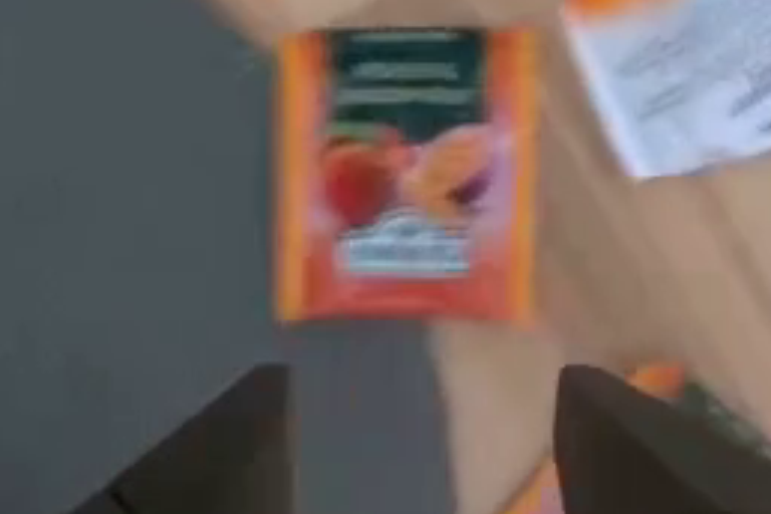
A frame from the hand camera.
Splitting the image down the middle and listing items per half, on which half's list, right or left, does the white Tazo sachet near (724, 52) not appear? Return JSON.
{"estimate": "left"}

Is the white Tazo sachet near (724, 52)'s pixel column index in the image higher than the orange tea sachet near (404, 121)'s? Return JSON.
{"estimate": "yes"}

